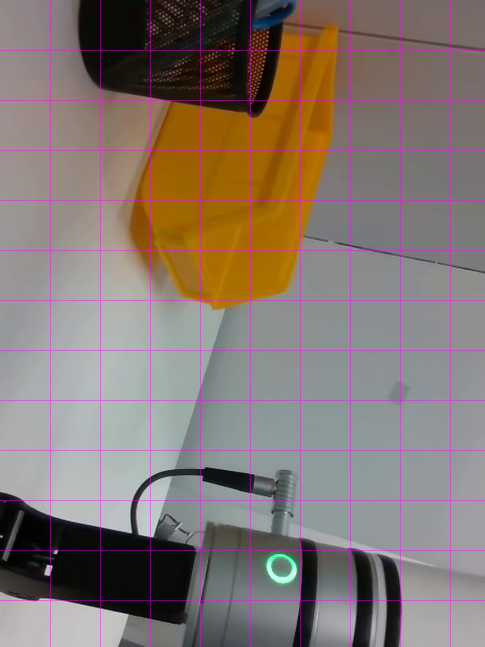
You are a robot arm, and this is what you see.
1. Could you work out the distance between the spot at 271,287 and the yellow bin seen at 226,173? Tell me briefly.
Roughly 13.3 cm.
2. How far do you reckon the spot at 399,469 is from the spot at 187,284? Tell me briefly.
Close to 43.7 cm.
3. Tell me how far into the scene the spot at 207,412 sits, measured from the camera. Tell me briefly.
Somewhere near 87.3 cm.
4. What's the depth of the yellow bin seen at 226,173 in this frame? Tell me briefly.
47.9 cm.
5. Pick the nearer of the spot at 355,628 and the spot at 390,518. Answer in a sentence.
The spot at 355,628 is closer.
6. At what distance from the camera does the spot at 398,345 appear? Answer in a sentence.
I'd say 86.5 cm.
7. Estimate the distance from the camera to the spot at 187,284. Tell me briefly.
About 55.2 cm.
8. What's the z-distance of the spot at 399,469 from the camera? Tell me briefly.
Close to 81.8 cm.
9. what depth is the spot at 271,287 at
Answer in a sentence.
The depth is 57.4 cm.
